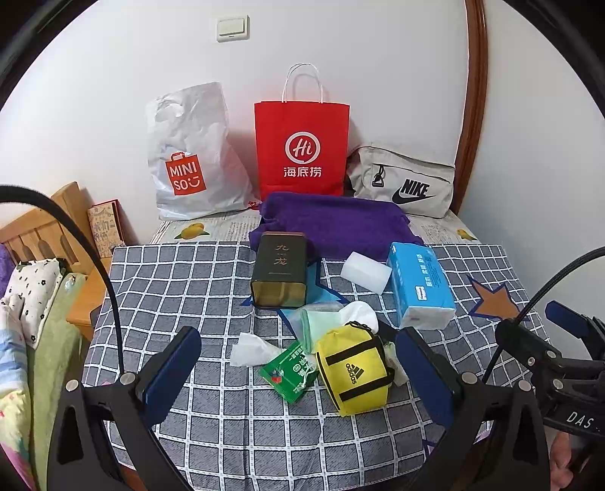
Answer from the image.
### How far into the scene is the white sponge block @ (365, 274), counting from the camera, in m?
The camera is 0.376 m from the white sponge block @ (365, 274).

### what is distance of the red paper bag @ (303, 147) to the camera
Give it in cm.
Close to 52.1 cm.

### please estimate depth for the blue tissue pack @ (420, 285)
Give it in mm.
I'd say 318 mm.

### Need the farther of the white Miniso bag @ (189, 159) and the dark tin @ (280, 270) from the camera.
That's the white Miniso bag.

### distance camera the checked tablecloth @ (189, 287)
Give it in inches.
It's 14.9 in away.

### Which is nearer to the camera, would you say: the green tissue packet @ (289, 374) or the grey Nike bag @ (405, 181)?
The green tissue packet is nearer the lens.

